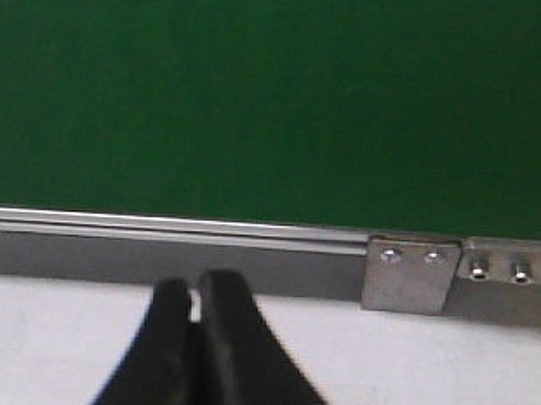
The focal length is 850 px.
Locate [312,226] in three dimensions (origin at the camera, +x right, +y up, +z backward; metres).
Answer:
(0.015, -0.009, -0.324)

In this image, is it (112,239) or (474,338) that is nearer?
(112,239)

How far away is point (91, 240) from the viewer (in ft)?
1.124

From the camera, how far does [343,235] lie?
1.065 feet

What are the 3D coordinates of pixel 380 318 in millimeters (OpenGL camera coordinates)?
(46, -49, -380)

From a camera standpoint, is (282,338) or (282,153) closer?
(282,153)

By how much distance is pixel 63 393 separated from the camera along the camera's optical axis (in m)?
0.368

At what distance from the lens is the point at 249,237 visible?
0.328m

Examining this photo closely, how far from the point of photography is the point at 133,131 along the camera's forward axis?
0.345 metres

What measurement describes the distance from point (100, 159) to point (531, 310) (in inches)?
7.54

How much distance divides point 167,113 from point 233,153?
34mm

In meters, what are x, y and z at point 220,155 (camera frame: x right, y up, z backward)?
(-0.020, 0.018, -0.338)

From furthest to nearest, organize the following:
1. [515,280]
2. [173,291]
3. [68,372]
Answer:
[68,372] → [515,280] → [173,291]

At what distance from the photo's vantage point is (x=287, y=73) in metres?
0.355

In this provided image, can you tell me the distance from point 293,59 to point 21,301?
164 mm

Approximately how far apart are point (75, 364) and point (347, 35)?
183mm

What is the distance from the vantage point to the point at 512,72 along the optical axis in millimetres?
352

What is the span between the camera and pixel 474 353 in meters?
0.372

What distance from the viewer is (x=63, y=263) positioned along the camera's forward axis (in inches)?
14.69

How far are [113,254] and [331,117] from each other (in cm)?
10.6

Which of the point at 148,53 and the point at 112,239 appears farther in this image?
the point at 148,53

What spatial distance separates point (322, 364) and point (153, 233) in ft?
0.312

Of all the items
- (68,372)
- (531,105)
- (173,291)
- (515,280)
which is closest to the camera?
(173,291)
